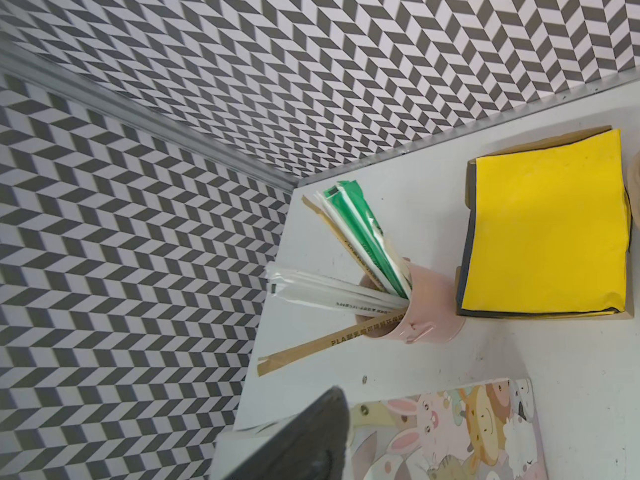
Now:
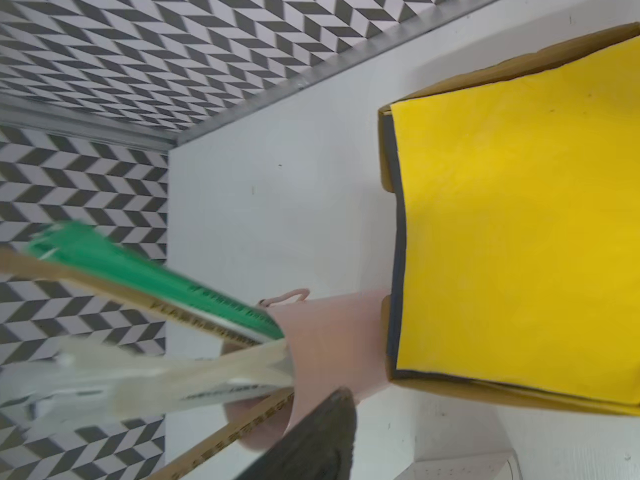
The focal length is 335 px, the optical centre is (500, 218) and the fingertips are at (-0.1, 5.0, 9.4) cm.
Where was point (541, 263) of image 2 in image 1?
[555, 244]
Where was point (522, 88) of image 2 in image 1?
[551, 153]
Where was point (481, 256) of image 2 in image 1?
[521, 242]
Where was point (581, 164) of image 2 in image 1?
[580, 191]
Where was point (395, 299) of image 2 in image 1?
[463, 269]
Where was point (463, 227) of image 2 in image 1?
[512, 226]
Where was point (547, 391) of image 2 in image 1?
[555, 312]
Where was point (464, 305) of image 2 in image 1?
[508, 270]
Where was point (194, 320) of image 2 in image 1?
[358, 256]
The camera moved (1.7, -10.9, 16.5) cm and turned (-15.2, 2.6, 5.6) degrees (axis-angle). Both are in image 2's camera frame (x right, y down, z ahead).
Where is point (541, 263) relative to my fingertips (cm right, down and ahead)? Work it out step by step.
Same point in image 1: (555, 244)
Lens distortion: small
With the camera's turn undone = (555, 244) rotated by (15.2, -2.6, -5.6) degrees = (538, 150)
Shift in y = 150 - 263 = -113 px
Pixels from centre = 150 - 218 = -68 px
Depth = (focal length × move down - pixels from centre × move ahead) / shift = (335 × (-10.9) - (-68) × 16.5) / (-113) = (-3651.5 - (-1122)) / (-113) = -2529.5 / (-113) = 22.4 cm
Right of the camera ≈ 2.7 cm
Down from the camera ≈ 2.8 cm
From the fingertips = (right, down, depth) - fingertips = (2.7, 2.8, 22.4) - (-0.1, 5.0, 9.4) = (2.8, -2.2, 13.0) cm
Between the fingers? no
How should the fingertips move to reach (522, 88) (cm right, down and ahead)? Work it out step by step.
Same point in image 1: (551, 153)
Lens distortion: small
With the camera's turn undone = (551, 153) rotated by (15.2, -2.6, -5.6) degrees = (528, 50)
Shift in y = 50 - 88 = -38 px
Pixels from centre = 50 - 218 = -168 px
Depth = (focal length × move down - pixels from centre × move ahead) / shift = (335 × (-10.9) - (-168) × 16.5) / (-38) = (-3651.5 - (-2772)) / (-38) = -879.5 / (-38) = 23.1 cm
Right of the camera ≈ 1.5 cm
Down from the camera ≈ -8.5 cm
From the fingertips = (right, down, depth) - fingertips = (1.5, -8.5, 23.1) - (-0.1, 5.0, 9.4) = (1.6, -13.5, 13.7) cm
Between the fingers? no
